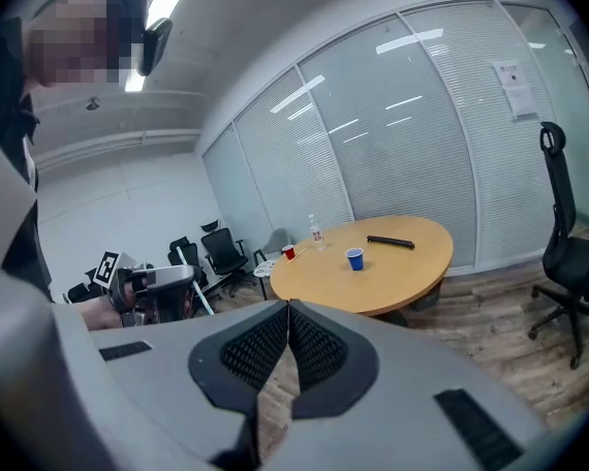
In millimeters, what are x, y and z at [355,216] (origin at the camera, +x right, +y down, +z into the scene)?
(588, -179, 1429)

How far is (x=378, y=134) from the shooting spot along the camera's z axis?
40.14 inches

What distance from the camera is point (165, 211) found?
2.13 meters

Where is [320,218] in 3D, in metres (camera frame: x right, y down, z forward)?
(0.281, -0.181, 1.642)

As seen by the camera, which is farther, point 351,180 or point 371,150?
point 351,180

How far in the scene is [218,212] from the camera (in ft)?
9.04

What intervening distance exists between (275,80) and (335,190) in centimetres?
136.7

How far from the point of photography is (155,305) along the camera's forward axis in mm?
197

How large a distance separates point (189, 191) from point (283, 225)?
1.89 metres

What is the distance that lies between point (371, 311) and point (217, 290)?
8.991 feet

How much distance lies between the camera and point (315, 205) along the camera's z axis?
63.40 inches

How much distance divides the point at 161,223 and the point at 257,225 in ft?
5.35

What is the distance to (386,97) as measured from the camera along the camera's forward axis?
84.5 centimetres

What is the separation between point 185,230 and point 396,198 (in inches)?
117.74

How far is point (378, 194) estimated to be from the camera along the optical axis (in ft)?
4.04

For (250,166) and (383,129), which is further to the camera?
(250,166)

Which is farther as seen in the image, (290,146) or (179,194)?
(179,194)

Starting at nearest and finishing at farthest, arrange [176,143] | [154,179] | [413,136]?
[413,136] → [154,179] → [176,143]

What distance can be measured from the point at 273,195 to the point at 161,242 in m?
2.00

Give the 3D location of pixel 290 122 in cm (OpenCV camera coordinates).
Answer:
(-3.6, -114.9, 136.2)

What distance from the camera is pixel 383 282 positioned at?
0.49m

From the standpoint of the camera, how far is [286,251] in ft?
3.22

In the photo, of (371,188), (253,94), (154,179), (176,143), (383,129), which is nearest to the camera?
(383,129)
